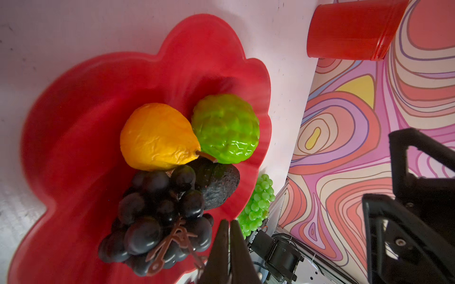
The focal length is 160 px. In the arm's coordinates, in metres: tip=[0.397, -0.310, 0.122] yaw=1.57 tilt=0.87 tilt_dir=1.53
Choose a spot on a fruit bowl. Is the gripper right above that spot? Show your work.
Fruit bowl: pixel (78, 172)
Going straight down, the gripper lands at: (197, 206)
Offset right in the image ≈ -0.044 m
Offset up in the image ≈ 0.033 m
Image right, in the arm's axes = (cos(yaw), sin(yaw)) = (cos(1.57), sin(1.57)) = (0.001, 1.000)
Image up, in the arm's axes = (-sin(yaw), cos(yaw)) = (-1.000, 0.001)
Move = offset right × image right + offset up × image up = -0.044 × (0.001, 1.000) + 0.033 × (-1.000, 0.001) = (-0.033, -0.044) m
Target = tip + move = (0.397, -0.310) + (-0.033, -0.044) = (0.364, -0.354) m
Distance to move = √((-0.033)² + (-0.044)²) = 0.055 m
Lined up (within 0.02 m)? 0.055 ≥ 0.02, so no
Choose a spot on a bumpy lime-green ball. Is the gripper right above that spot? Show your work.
Bumpy lime-green ball: pixel (225, 121)
Going straight down, the gripper lands at: (197, 206)
Offset right in the image ≈ 0.060 m
Offset up in the image ≈ 0.033 m
Image right, in the arm's axes = (cos(yaw), sin(yaw)) = (cos(1.57), sin(1.57)) = (0.001, 1.000)
Image up, in the arm's axes = (-sin(yaw), cos(yaw)) = (-1.000, 0.001)
Move = offset right × image right + offset up × image up = 0.060 × (0.001, 1.000) + 0.033 × (-1.000, 0.001) = (-0.033, 0.060) m
Target = tip + move = (0.397, -0.310) + (-0.033, 0.060) = (0.364, -0.250) m
Distance to move = √((-0.033)² + 0.060²) = 0.068 m
Lined up (within 0.02 m)? 0.068 ≥ 0.02, so no
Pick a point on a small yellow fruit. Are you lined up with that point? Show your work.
Small yellow fruit: pixel (158, 140)
Going straight down, the gripper lands at: (197, 206)
Offset right in the image ≈ -0.002 m
Offset up in the image ≈ 0.038 m
Image right, in the arm's axes = (cos(yaw), sin(yaw)) = (cos(1.57), sin(1.57)) = (0.001, 1.000)
Image up, in the arm's axes = (-sin(yaw), cos(yaw)) = (-1.000, 0.001)
Move = offset right × image right + offset up × image up = -0.002 × (0.001, 1.000) + 0.038 × (-1.000, 0.001) = (-0.038, -0.002) m
Target = tip + move = (0.397, -0.310) + (-0.038, -0.002) = (0.359, -0.312) m
Distance to move = √((-0.038)² + (-0.002)²) = 0.038 m
Lined up (within 0.02 m)? 0.038 ≥ 0.02, so no
